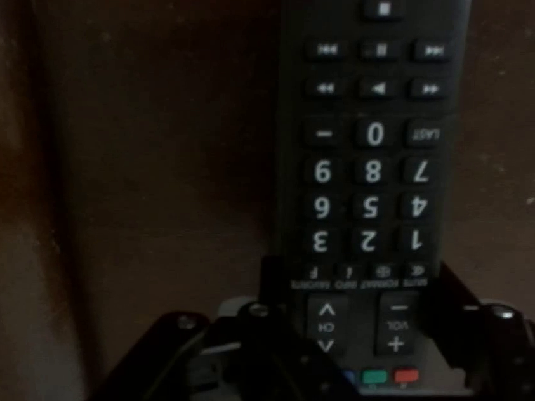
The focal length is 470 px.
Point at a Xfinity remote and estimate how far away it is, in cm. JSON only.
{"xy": [372, 51], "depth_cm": 12.7}
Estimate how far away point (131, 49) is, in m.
0.165
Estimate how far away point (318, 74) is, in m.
0.130
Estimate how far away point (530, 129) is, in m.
0.178
